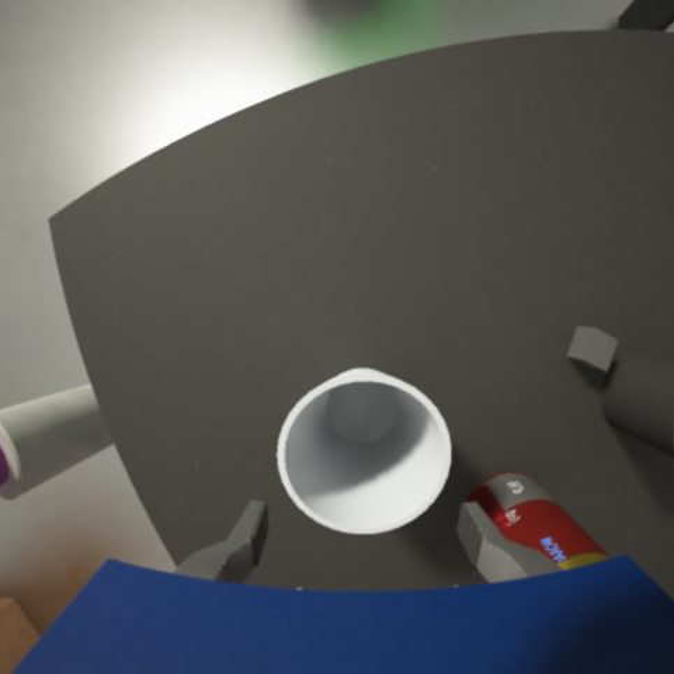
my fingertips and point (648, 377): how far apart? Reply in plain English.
About 21.7 cm.
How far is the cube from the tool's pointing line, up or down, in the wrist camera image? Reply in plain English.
Around 4.6 cm up, I think.
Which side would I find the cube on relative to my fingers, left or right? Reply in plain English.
Hmm, right.
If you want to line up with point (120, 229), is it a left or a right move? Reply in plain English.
It's left for point (120, 229).
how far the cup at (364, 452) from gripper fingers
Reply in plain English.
Estimated at 12.2 cm.
